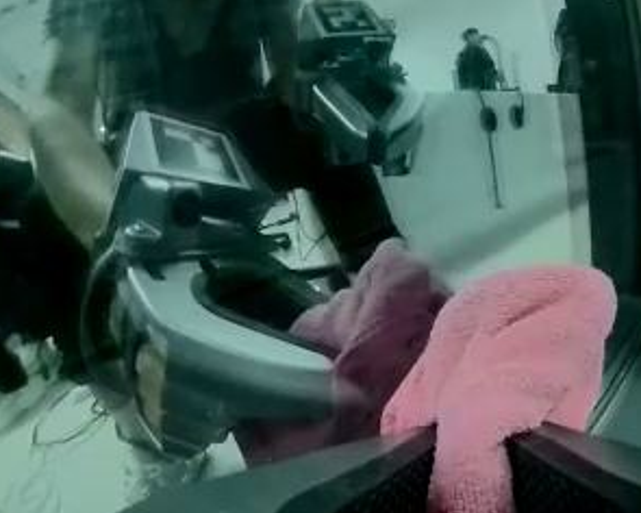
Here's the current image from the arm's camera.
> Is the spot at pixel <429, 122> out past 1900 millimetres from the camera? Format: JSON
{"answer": false}
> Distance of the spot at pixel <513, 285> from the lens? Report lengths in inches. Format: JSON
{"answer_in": 3.6}
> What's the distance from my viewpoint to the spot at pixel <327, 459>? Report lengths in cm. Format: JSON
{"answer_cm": 7.5}
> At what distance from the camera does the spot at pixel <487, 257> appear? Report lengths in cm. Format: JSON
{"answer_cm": 92.2}
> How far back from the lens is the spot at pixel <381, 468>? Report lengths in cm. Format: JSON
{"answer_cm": 7.0}
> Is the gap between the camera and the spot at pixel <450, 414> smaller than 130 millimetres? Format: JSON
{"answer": true}
